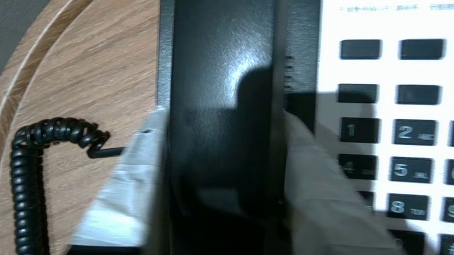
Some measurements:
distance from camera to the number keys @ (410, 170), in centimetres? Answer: 12.1
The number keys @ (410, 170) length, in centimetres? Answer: 1.5
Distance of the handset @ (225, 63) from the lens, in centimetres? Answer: 9.2
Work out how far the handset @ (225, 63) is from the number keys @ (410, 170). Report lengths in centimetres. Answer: 8.9
